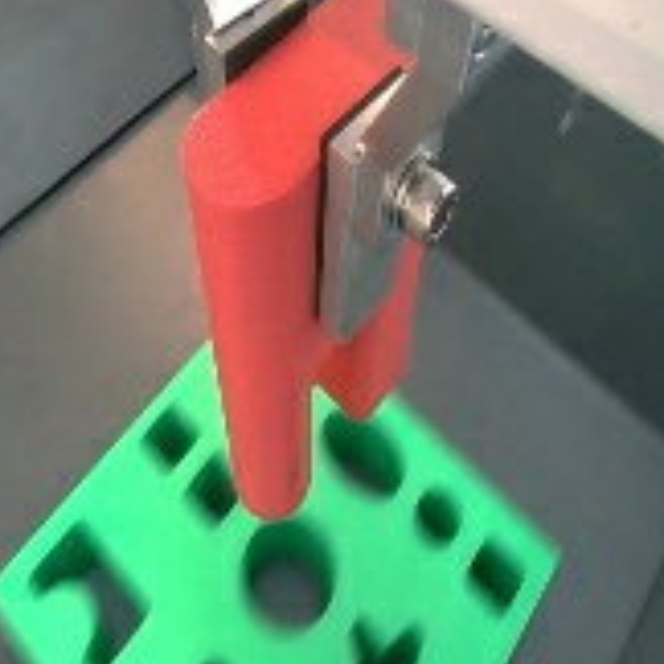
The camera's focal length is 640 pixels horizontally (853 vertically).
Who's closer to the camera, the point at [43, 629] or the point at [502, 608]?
The point at [43, 629]

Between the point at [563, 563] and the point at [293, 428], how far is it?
12.7 inches

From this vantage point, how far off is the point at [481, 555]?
15.2 inches

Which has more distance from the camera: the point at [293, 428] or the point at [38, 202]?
The point at [38, 202]

